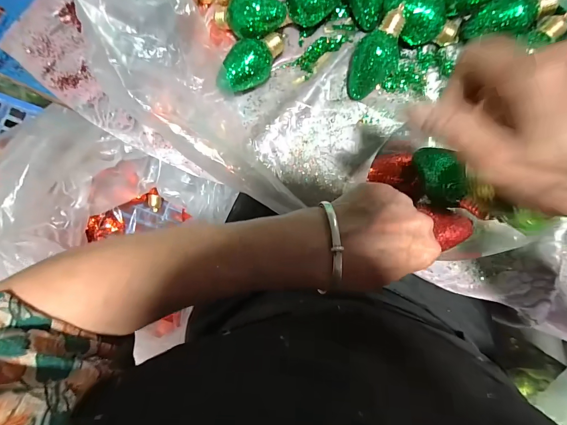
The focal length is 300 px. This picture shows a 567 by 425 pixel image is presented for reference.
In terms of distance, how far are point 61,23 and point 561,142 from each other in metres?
0.557

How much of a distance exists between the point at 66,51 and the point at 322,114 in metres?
0.364

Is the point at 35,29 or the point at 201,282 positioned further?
the point at 35,29

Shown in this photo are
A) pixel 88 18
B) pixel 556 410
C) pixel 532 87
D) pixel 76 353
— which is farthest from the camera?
pixel 556 410

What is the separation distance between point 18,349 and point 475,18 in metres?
0.528

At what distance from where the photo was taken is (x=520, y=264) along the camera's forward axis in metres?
0.359

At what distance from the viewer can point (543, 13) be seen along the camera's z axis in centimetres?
34.3

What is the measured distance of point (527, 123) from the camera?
134mm

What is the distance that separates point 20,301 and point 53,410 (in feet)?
0.249

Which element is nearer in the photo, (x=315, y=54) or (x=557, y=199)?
(x=557, y=199)

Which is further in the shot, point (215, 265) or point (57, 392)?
point (215, 265)

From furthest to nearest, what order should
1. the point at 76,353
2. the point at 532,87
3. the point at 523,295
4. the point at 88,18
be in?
1. the point at 523,295
2. the point at 88,18
3. the point at 76,353
4. the point at 532,87

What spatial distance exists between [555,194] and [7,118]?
0.991 metres

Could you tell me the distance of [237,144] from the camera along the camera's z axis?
0.385 m

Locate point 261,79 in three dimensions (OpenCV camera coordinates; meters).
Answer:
(-0.027, -0.167, 0.377)

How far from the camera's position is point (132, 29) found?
0.979ft

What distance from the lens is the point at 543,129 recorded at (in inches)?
5.10

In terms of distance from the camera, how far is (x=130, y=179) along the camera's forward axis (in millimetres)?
574

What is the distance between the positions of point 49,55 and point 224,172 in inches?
12.51

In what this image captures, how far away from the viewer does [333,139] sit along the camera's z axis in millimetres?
386

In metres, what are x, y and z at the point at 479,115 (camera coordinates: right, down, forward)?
(0.098, -0.048, 0.149)

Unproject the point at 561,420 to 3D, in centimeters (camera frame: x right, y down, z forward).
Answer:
(36.9, 27.7, 39.8)

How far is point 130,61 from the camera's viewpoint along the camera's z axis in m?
0.321
